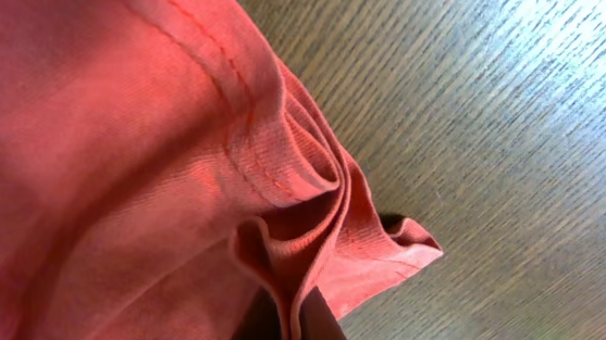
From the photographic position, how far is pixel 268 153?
94 mm

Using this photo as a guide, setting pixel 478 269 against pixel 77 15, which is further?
pixel 478 269

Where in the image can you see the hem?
[268,238]

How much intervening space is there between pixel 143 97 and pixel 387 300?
111 millimetres

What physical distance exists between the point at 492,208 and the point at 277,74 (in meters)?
0.083

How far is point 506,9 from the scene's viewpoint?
91 millimetres

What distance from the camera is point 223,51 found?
8.7 centimetres

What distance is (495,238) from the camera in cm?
12.5

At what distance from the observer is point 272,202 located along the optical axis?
4.04 inches

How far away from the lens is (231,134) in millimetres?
95

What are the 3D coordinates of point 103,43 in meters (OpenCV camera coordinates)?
(-0.049, -0.031, 0.084)

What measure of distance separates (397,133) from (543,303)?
0.318 ft

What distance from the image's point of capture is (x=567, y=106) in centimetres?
10.4

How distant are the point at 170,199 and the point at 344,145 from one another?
2.12 inches

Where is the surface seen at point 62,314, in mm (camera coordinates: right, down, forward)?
(-83, 50, 119)

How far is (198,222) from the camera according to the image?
107mm

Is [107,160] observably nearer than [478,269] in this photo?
Yes

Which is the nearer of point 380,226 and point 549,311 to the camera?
point 380,226
